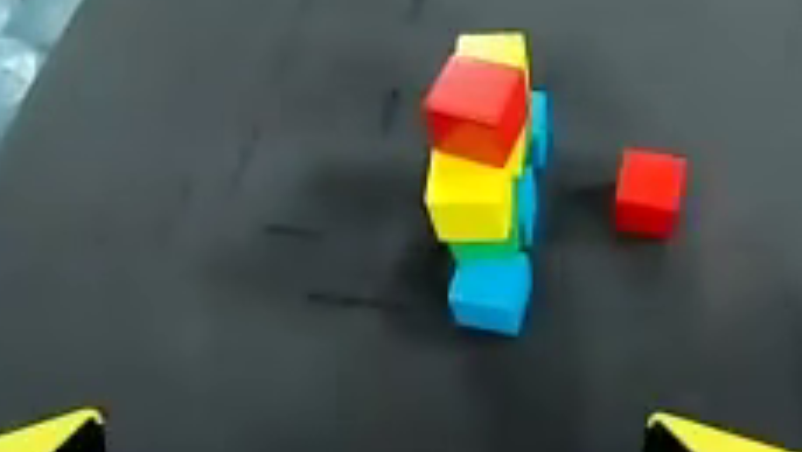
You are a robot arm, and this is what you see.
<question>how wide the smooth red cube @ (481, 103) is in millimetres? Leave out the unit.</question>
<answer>41</answer>
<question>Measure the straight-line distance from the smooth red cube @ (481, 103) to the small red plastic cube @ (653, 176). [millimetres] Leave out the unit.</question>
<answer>117</answer>
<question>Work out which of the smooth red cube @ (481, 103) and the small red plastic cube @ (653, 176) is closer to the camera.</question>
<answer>smooth red cube</answer>
